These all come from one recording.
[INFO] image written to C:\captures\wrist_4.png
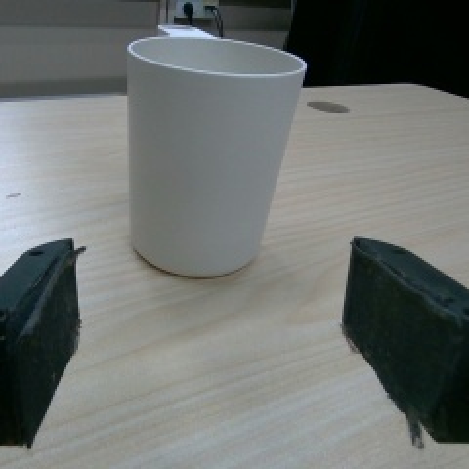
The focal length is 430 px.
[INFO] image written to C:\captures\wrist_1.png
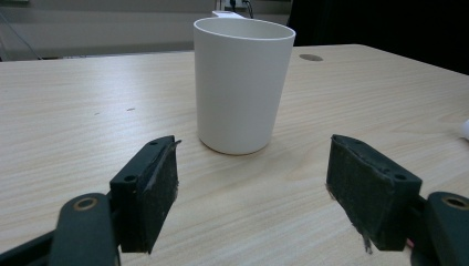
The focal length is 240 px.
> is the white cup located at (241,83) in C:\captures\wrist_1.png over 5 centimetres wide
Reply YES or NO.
YES.
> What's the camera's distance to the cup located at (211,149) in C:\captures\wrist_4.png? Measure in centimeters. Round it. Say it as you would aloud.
Seventeen centimetres.
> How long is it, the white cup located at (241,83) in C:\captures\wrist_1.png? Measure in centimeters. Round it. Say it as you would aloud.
Twelve centimetres.
